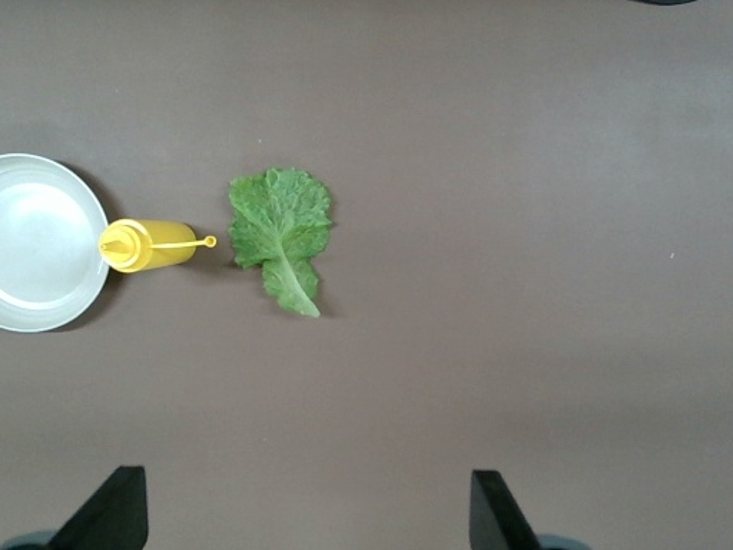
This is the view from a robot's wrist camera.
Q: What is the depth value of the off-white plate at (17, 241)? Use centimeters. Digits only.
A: 61.7
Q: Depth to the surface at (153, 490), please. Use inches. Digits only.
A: 25.7
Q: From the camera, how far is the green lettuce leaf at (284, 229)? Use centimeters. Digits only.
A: 60.8
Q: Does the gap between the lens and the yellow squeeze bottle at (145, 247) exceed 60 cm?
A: nope
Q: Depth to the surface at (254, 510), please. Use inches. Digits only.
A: 25.8
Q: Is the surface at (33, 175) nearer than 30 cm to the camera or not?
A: nope
